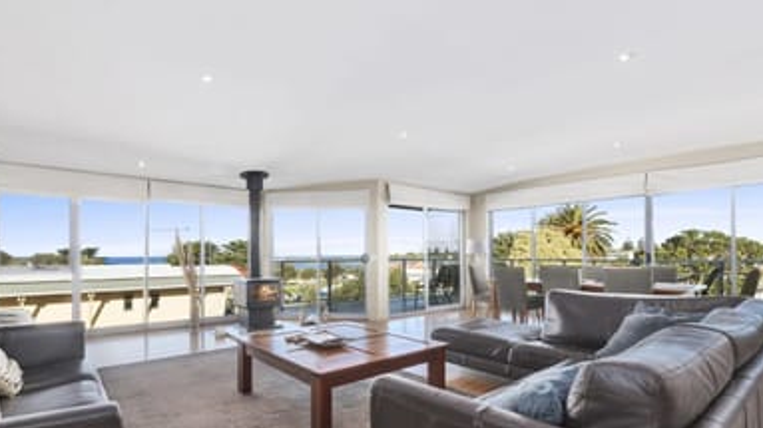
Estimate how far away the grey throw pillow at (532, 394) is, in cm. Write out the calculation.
Endpoints: (482, 400), (583, 364)
Real span ≈ 34.6 cm
Span in pixels = √((583 − 482)² + (400 − 364)²) = 107 px
Focal length ≈ 390 px
Depth = focal length × real span ÷ span in pixels = 390 × 34.6 ÷ 107 = 126.1 cm
